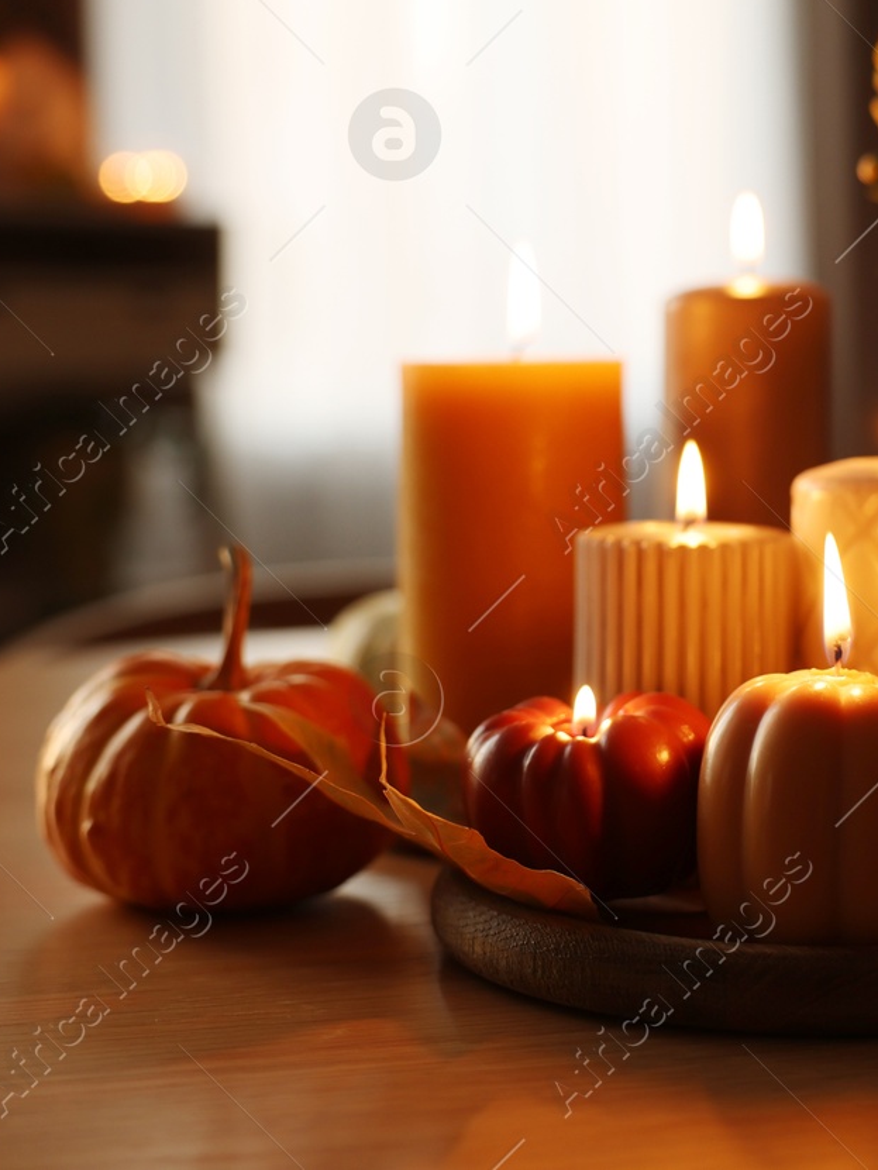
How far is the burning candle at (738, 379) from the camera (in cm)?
82.0
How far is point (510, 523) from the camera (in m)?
0.800
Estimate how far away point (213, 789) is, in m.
0.705
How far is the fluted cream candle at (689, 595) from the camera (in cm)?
71.7
